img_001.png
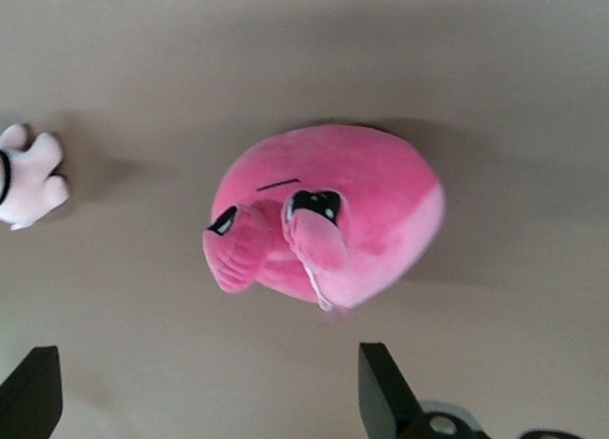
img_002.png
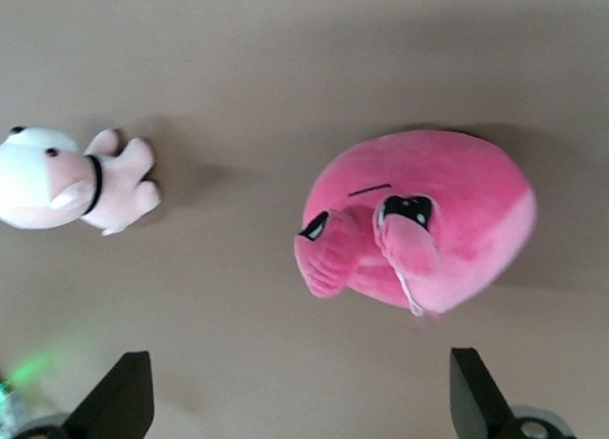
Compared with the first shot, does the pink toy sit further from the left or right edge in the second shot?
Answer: left
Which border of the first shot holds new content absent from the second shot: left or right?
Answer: right
